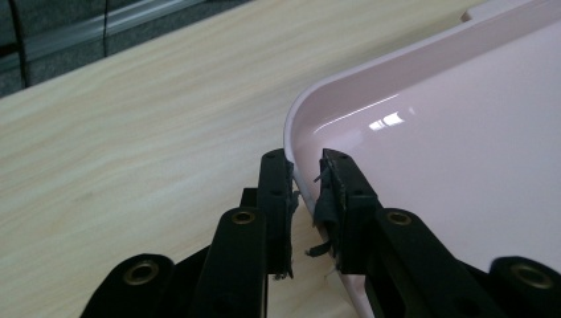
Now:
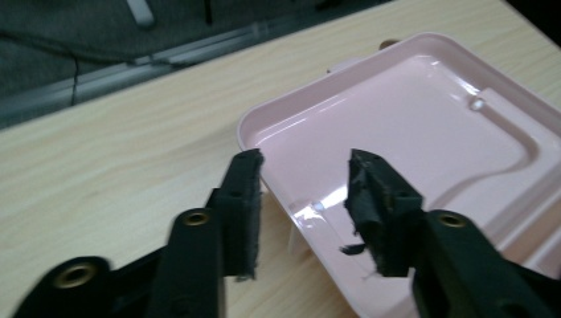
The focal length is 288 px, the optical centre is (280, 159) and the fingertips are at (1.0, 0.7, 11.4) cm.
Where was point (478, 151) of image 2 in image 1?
out of view
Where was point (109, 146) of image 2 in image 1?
[106, 131]
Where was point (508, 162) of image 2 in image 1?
out of view
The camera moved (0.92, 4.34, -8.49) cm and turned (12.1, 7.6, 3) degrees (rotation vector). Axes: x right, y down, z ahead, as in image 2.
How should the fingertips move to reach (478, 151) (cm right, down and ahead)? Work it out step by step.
Match in image 1: out of view, so can't triangulate
Depth by eye ≈ 24.8 cm
Right of the camera ≈ 17.2 cm
Down from the camera ≈ -0.7 cm
From the fingertips = (right, down, depth) - fingertips = (17.2, -0.7, 24.8) - (1.0, 0.7, 11.4) = (16.2, -1.4, 13.4) cm
If I closed now, would that point be between the fingertips? no
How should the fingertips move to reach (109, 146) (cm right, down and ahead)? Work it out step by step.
Match in image 1: (106, 131)
Lens distortion: small
Corrected for the turn = (106, 131) rotated by (-12.1, -7.6, -3) degrees = (48, 204)
Shift in x = 48 - 109 = -61 px
Pixels from centre = 48 - 280 = -232 px
Depth = (focal length × move right - pixels from centre × move ahead) / shift = (288 × 0.92 - (-232) × (-8.49)) / (-61) = (264.96 - 1969.68) / (-61) = -1704.72 / (-61) = 27.9 cm
Right of the camera = (x - centre x) × depth / focal length = (109 - 280) × 27.9 / 288 = -16.6 cm
Down from the camera = (y - centre y) × depth / focal length = (146 - 159) × 27.9 / 288 = -1.3 cm
From the fingertips = (right, down, depth) - fingertips = (-16.6, -1.3, 27.9) - (1.0, 0.7, 11.4) = (-17.6, -2.0, 16.5) cm
If I closed now, would that point be between the fingertips? no
